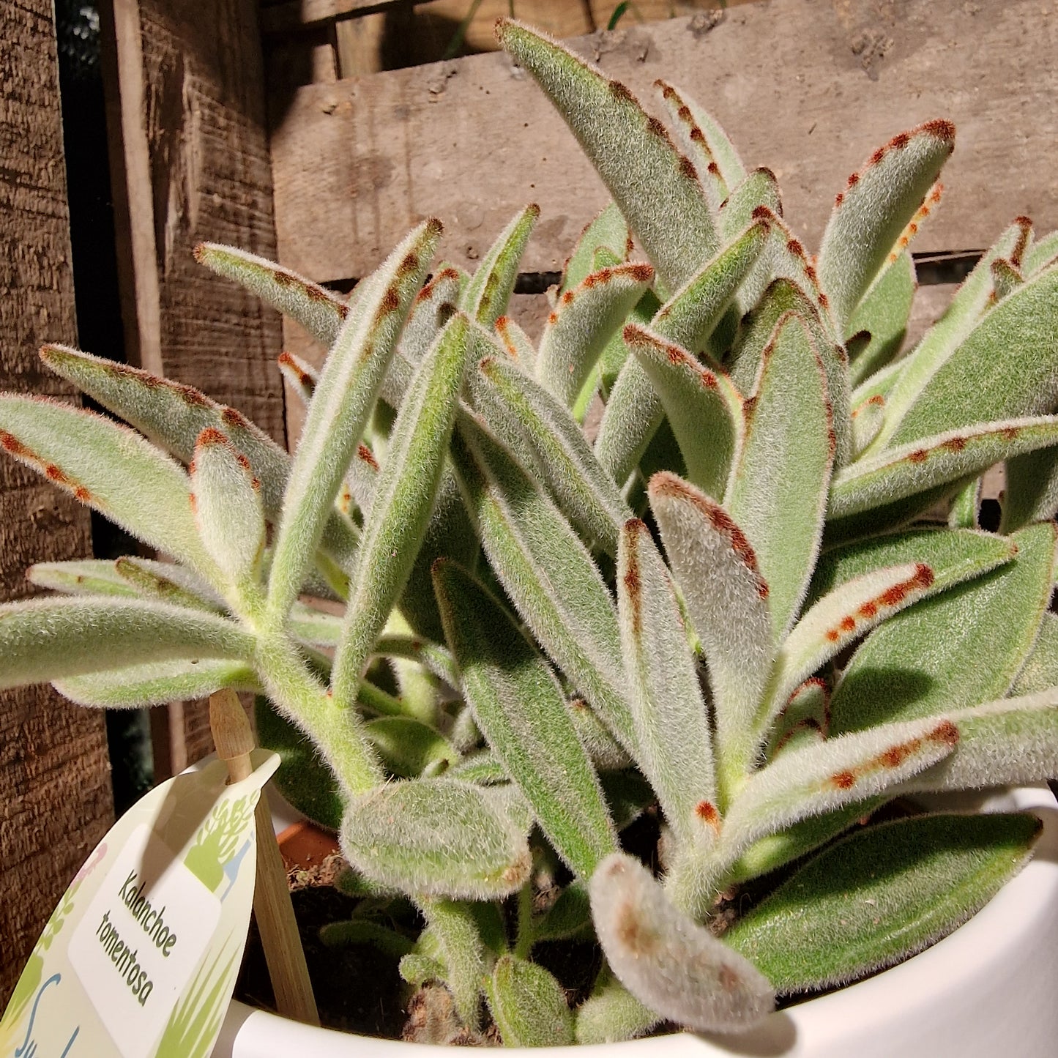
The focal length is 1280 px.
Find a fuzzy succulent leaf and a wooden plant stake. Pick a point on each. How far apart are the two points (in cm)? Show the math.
Fuzzy succulent leaf: pixel (345, 408), depth: about 19.3 cm
Wooden plant stake: pixel (266, 870), depth: about 20.1 cm
Difference in the image plane: about 7.3 cm
Depth difference = 20.1 - 19.3 = 0.8 cm
Distance = sqrt(difference in the image plane^2 + depth difference^2) = sqrt(7.3^2 + 0.8^2) = 7.3 cm
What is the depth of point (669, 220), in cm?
22.1
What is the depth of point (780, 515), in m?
0.202
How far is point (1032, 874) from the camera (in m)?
0.188
